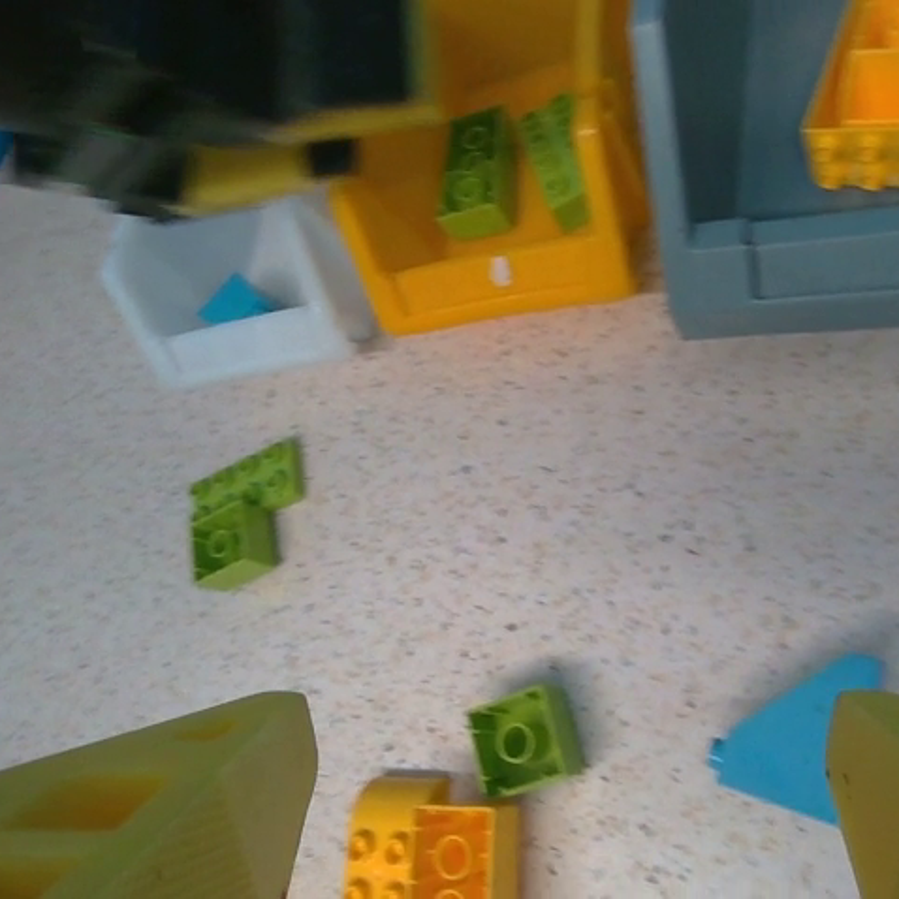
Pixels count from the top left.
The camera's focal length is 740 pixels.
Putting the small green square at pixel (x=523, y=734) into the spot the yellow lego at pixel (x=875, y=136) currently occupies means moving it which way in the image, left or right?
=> right
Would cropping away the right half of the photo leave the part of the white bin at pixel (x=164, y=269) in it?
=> yes
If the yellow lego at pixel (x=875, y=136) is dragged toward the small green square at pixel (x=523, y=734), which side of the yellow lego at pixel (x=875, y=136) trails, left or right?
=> right
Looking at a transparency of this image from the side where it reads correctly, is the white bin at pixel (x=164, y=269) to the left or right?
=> left
